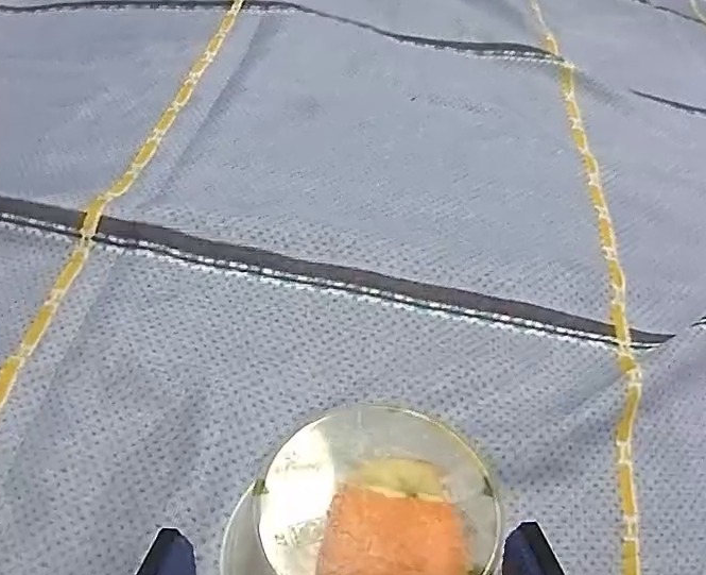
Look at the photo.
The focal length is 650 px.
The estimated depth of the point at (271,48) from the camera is 10.6 inches.
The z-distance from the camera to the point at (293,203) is 7.9 inches.
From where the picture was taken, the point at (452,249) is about 7.7 inches away.
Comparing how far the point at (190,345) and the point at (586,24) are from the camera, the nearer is the point at (190,345).
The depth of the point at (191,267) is 7.0 inches.
